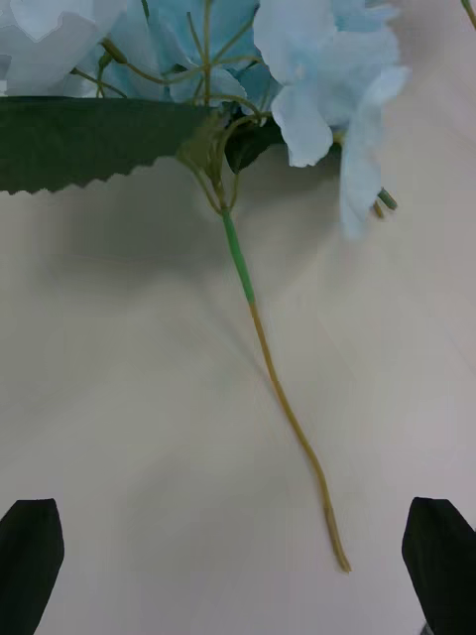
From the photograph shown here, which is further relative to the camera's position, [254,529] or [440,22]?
[440,22]

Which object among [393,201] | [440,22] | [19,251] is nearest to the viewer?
[19,251]

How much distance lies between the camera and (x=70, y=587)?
0.165 m

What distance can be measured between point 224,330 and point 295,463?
0.269ft

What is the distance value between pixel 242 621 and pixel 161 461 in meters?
0.090

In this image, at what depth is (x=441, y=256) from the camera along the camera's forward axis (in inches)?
10.71

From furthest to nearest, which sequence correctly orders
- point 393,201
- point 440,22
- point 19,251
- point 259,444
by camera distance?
point 440,22
point 393,201
point 259,444
point 19,251

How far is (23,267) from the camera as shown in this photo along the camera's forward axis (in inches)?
6.82

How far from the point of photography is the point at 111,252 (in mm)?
188

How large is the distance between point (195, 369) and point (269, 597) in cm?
12.3

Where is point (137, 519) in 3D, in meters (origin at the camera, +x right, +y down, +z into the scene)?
(-0.045, 0.093, 0.178)

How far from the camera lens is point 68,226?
0.599 feet

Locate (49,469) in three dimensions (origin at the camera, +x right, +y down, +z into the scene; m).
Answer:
(-0.081, 0.066, 0.167)

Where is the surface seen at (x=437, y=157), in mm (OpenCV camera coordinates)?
(148, -118, 283)

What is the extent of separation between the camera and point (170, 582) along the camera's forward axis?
0.180 metres

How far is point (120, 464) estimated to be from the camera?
7.01 inches

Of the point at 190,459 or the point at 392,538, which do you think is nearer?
the point at 190,459

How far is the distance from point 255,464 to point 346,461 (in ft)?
0.189

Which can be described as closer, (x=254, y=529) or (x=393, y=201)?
(x=254, y=529)

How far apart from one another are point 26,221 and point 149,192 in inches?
2.35

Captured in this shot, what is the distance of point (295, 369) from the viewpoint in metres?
0.218

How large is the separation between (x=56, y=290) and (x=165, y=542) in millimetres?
128

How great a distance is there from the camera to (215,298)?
0.205 metres
